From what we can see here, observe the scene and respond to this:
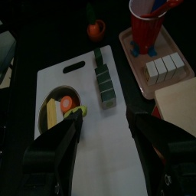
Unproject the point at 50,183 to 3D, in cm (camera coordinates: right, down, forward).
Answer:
(-2.6, 3.6, 6.7)

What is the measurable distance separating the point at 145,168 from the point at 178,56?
316 mm

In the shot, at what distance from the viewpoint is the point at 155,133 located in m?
0.083

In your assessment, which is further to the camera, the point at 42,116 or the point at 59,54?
the point at 59,54

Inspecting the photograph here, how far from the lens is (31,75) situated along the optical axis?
1.538ft

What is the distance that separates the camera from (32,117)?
38.7cm

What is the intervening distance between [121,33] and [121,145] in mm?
304

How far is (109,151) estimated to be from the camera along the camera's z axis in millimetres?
300

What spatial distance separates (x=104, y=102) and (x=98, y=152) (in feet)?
0.320

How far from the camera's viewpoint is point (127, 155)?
290mm

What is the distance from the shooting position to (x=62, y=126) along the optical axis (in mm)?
101

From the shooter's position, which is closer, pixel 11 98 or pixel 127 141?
pixel 127 141

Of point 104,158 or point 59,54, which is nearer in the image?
point 104,158

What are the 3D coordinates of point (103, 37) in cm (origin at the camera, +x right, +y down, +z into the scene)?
(2.3, -17.9, 47.3)

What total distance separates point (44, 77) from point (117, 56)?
0.907ft

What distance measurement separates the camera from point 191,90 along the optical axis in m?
0.188

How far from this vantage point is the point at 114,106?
13.49 inches
